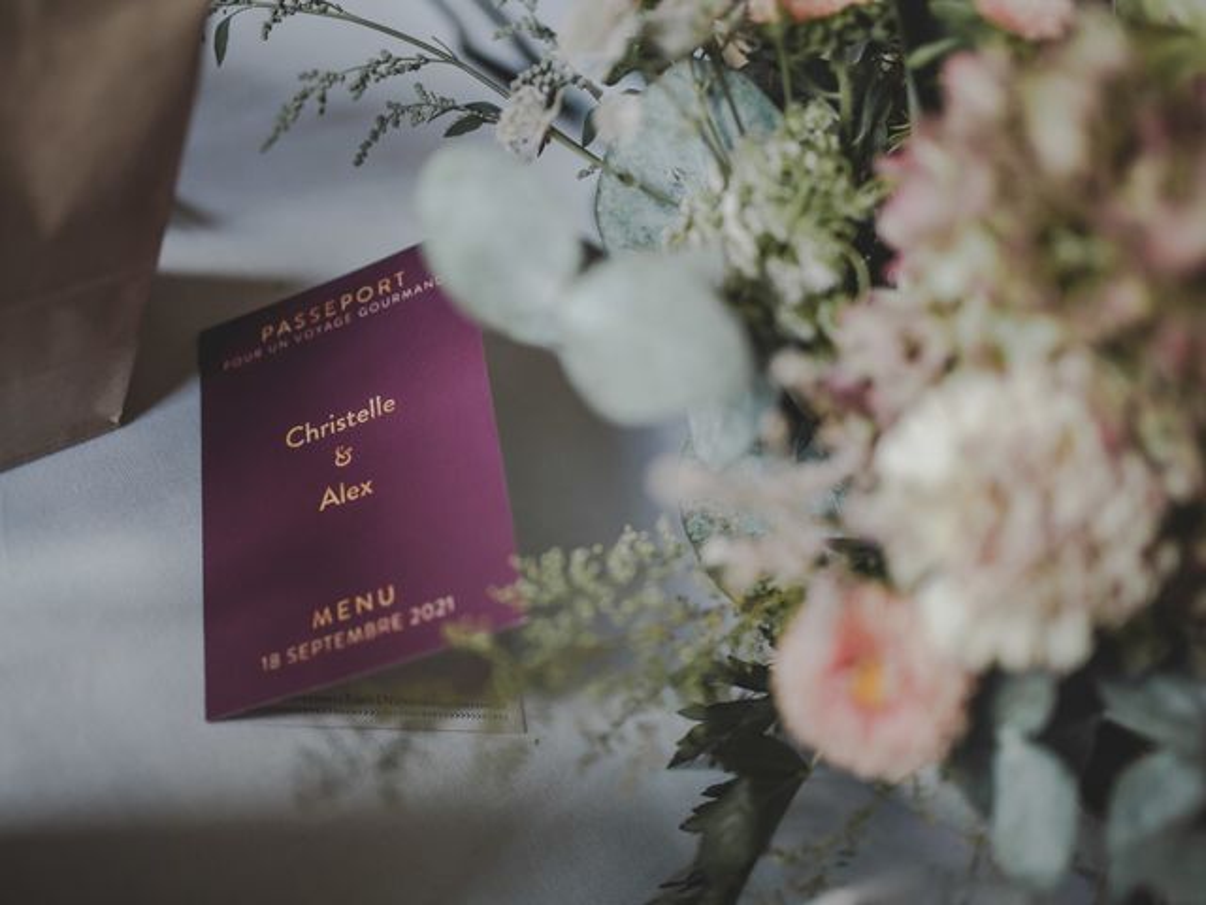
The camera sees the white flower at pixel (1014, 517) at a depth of 36 cm.
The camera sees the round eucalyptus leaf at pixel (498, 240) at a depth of 41 cm.
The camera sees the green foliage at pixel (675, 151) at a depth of 51 cm.
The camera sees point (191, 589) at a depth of 59 cm.
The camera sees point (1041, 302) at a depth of 38 cm.
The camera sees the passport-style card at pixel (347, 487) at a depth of 55 cm.
